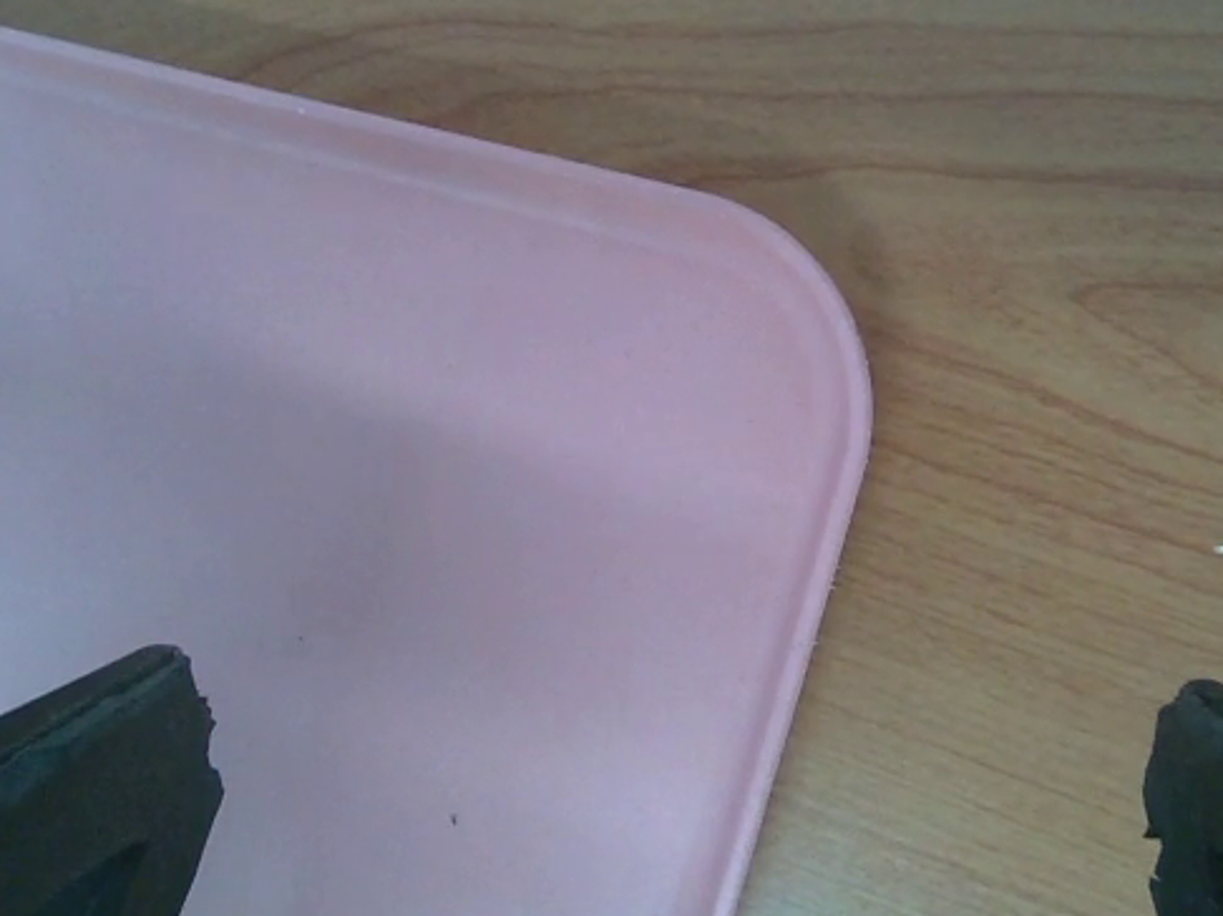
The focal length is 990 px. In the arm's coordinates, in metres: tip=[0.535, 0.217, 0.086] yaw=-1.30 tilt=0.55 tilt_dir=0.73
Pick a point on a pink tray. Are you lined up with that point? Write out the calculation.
Pink tray: pixel (469, 439)
Going straight down, the gripper lands at: (785, 608)
Offset right in the image ≈ -0.059 m
Offset up in the image ≈ 0.025 m
Image right, in the arm's axes = (cos(yaw), sin(yaw)) = (cos(-1.30), sin(-1.30)) = (0.267, -0.964)
Image up, in the arm's axes = (-sin(yaw), cos(yaw)) = (0.964, 0.267)
Move = offset right × image right + offset up × image up = -0.059 × (0.267, -0.964) + 0.025 × (0.964, 0.267) = (0.008, 0.064) m
New position = tip + move = (0.535, 0.217) + (0.008, 0.064) = (0.543, 0.281) m
Distance to move = √(0.008² + 0.064²) = 0.064 m
Lined up (within 0.02 m)? 0.064 ≥ 0.02, so no
